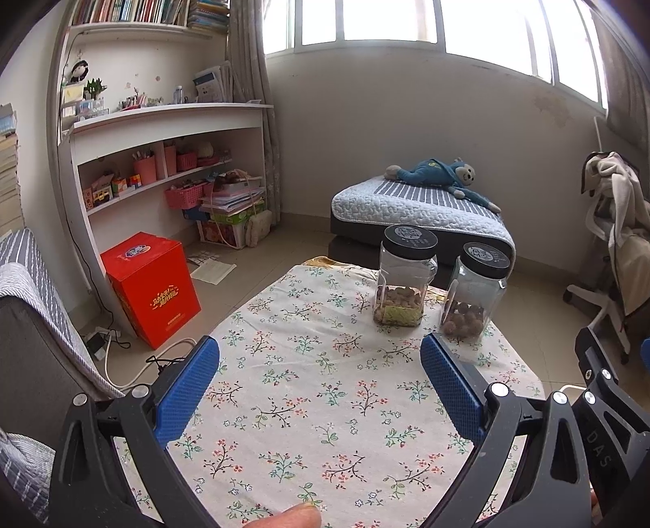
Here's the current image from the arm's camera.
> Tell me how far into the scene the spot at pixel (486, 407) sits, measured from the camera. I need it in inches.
2.3 in
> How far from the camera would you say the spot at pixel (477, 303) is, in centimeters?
35.6 cm
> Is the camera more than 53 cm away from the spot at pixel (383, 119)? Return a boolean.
true
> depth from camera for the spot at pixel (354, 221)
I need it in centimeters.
71.6 cm
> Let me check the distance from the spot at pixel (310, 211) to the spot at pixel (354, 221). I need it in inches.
29.4 in
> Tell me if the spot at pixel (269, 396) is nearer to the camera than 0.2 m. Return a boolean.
false
